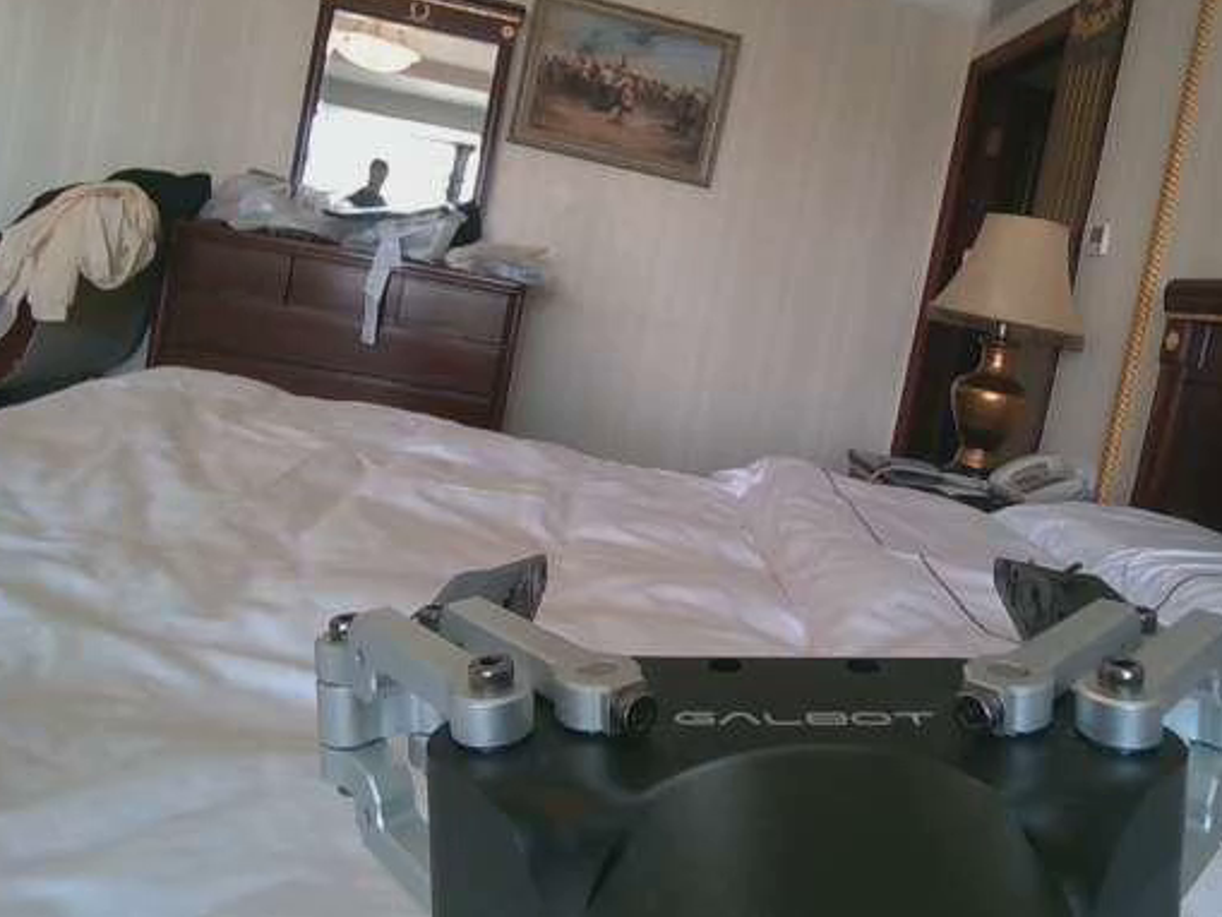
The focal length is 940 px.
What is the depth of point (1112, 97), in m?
2.743
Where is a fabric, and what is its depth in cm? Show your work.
Position in the image: (94, 234)
Endpoints: (46, 206), (99, 286)
Size in pixels = sqrt((99 - 46)^2 + (286 - 206)^2) = 96 px
Actual size: about 28.9 cm
Distance = focal length * actual size / size in pixels = 940 * 28.9 / 96 = 283.0 cm
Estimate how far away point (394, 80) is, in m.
3.537
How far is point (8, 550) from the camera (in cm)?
78.1
